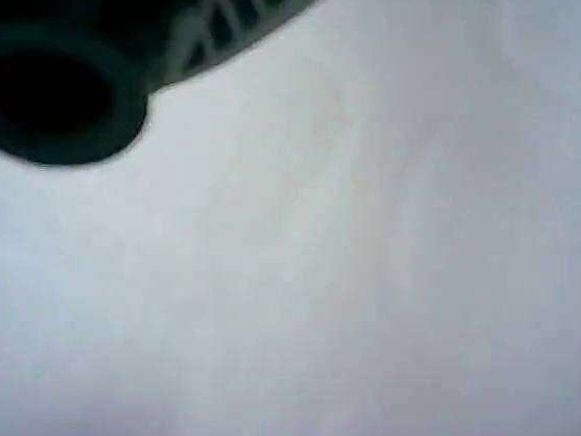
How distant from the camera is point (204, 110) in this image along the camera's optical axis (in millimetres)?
184

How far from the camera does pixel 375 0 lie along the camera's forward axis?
16.9 centimetres

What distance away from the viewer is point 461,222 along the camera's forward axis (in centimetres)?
20.4

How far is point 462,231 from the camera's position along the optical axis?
8.09 inches

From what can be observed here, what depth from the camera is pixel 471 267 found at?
213mm

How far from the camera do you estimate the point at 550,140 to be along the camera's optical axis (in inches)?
7.45

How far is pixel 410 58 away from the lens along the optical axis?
176 mm

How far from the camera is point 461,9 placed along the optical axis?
17.0 centimetres

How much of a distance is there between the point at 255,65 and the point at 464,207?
10.4 cm

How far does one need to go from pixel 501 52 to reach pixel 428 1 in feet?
0.109

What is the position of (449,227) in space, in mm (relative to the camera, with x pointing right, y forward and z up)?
(68, 205, -4)

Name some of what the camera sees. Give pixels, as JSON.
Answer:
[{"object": "black sleeve", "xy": [48, 97]}]

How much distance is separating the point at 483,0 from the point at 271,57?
3.02 inches

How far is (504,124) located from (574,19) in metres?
0.042

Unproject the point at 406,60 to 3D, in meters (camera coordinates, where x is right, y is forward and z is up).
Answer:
(0.043, 0.177, 0.058)
